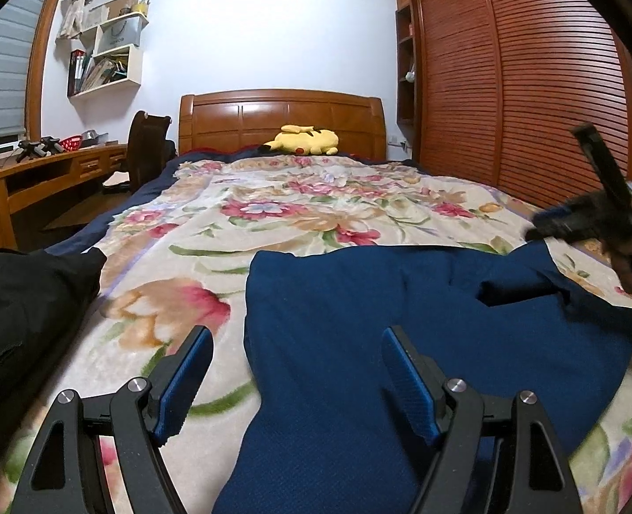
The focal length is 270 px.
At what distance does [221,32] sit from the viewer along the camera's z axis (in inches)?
49.39

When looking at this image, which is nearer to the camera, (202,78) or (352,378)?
(352,378)

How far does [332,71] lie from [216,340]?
188.0 cm

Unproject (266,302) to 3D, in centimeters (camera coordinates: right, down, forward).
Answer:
(-4.4, 4.0, 23.6)

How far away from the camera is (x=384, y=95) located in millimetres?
1663

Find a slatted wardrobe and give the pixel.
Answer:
[524, 88]

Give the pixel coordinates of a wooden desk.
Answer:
(17, 181)

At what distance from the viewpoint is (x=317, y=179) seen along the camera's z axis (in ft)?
3.410

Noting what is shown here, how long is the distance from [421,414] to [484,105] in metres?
1.320

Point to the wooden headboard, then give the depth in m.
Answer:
(281, 115), 1.526 m

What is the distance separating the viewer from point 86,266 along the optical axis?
191mm

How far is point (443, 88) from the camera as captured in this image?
1152mm

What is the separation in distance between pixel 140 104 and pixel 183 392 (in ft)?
6.454

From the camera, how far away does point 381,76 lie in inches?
62.97

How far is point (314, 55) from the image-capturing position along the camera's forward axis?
1.460 metres

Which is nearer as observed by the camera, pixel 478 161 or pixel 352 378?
pixel 352 378

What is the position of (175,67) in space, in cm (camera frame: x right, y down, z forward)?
(-88.3, -125.0, 127.7)

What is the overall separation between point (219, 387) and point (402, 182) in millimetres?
1046

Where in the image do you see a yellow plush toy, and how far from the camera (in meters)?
(304, 141), 1.438 meters

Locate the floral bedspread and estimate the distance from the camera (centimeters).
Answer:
(259, 212), 56.5 centimeters

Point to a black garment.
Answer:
(8, 309)

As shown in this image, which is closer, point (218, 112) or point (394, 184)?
point (394, 184)

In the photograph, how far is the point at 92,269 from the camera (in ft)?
0.652
